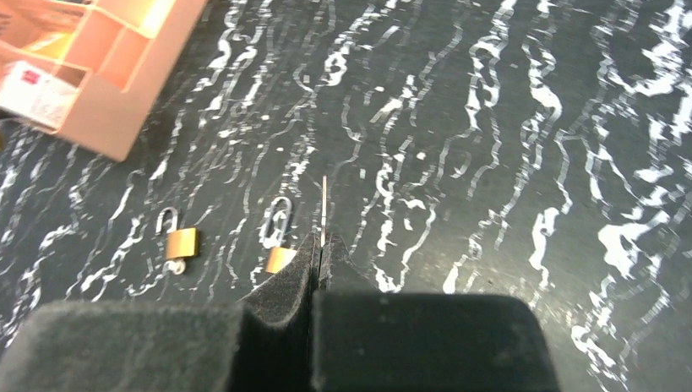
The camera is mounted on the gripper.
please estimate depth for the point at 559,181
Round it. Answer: About 31 centimeters.
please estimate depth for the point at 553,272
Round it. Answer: About 29 centimeters.
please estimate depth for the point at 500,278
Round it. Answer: About 30 centimeters.
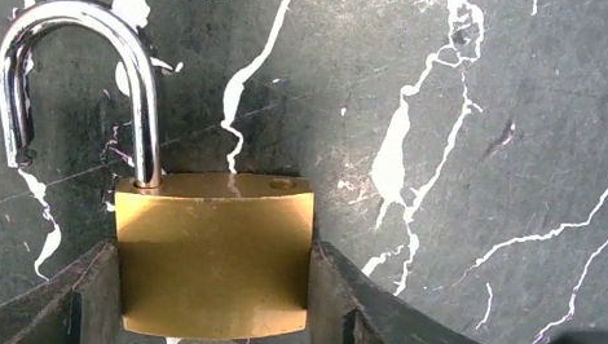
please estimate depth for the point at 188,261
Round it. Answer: About 13 centimeters.
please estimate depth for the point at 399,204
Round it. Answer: About 15 centimeters.
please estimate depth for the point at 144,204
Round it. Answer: About 13 centimeters.
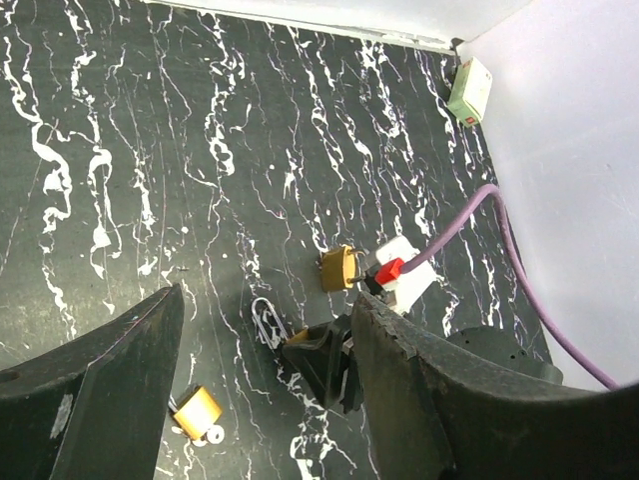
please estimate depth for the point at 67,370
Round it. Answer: About 7 centimeters.
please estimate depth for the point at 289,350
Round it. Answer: About 44 centimeters.
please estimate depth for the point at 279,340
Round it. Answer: About 45 centimeters.
